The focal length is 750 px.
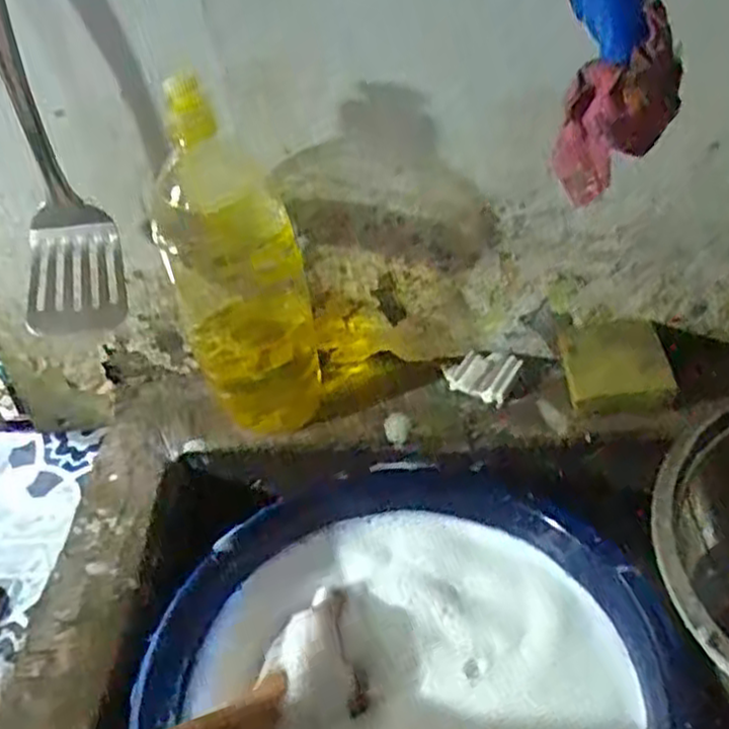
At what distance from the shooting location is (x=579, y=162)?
25.1 centimetres

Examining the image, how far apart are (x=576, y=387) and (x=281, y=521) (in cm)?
27.0

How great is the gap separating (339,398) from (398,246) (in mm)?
154

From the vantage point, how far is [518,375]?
66.6 cm

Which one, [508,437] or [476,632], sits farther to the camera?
[508,437]

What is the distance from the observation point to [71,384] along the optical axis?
2.336 feet

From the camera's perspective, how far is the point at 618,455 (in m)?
0.612

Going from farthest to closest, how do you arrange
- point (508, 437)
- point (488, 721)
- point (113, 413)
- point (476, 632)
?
point (113, 413) → point (508, 437) → point (476, 632) → point (488, 721)

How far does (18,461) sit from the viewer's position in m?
0.731

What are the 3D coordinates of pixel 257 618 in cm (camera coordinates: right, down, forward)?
(-8.3, 19.7, 58.1)

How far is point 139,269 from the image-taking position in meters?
0.637

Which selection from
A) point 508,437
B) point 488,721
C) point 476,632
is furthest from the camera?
point 508,437

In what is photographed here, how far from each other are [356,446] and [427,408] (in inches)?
2.71

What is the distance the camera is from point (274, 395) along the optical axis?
2.008 feet

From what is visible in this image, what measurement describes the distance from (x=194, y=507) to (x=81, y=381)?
0.622ft

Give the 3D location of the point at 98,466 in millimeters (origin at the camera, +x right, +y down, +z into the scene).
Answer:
(-230, 88, 647)

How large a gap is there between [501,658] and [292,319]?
0.296 m

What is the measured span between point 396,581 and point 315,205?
303 millimetres

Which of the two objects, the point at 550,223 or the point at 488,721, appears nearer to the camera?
the point at 488,721

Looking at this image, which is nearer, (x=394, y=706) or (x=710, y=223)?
(x=394, y=706)

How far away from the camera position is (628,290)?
63.5cm

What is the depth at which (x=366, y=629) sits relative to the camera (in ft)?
1.814

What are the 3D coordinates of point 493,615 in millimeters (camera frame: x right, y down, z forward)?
(97, 188, 561)
